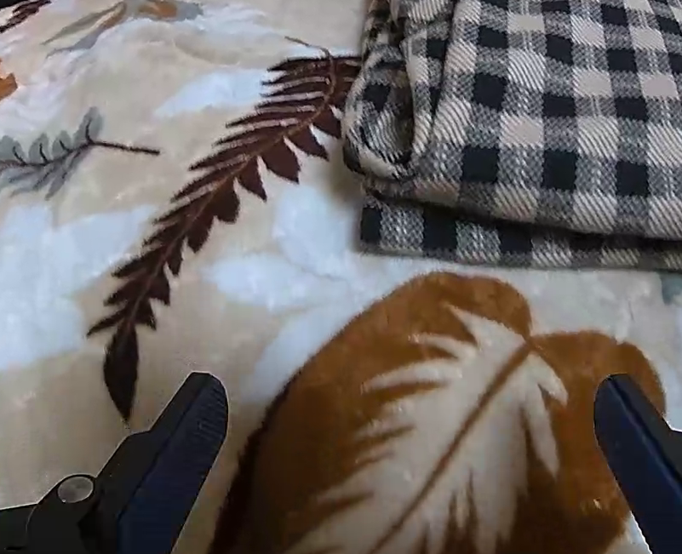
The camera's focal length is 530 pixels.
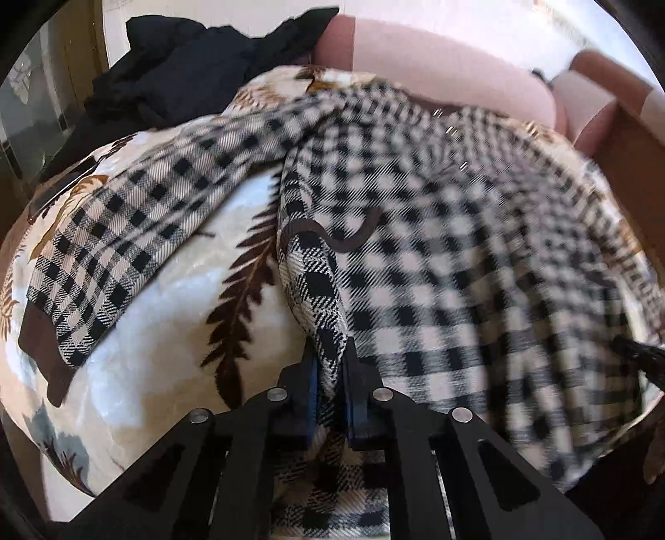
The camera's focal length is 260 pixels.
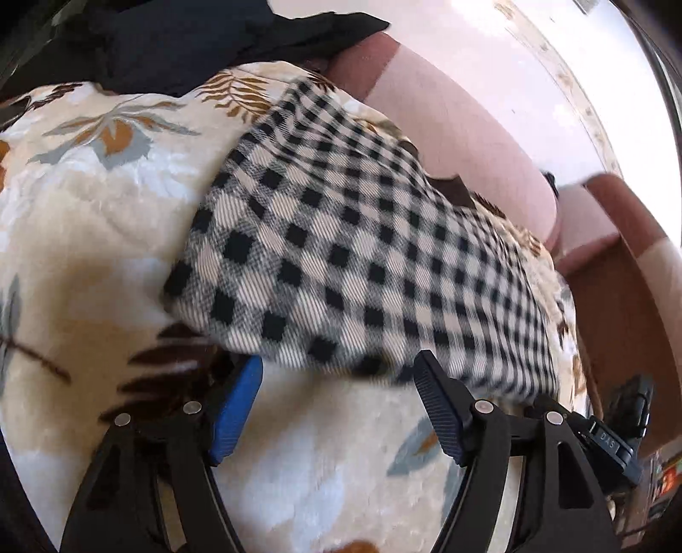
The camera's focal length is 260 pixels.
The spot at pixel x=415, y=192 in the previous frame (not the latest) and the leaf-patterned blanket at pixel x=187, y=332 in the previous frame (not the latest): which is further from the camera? the spot at pixel x=415, y=192 in the previous frame (not the latest)
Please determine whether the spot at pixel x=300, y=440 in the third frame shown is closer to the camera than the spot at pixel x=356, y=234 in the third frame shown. yes
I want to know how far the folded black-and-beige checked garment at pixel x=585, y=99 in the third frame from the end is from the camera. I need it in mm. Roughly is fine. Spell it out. one hundred sixty-six millimetres
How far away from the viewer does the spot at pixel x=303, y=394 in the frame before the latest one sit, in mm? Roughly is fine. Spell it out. eighty-one millimetres
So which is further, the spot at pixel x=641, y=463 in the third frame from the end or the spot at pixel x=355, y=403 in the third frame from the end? the spot at pixel x=355, y=403 in the third frame from the end
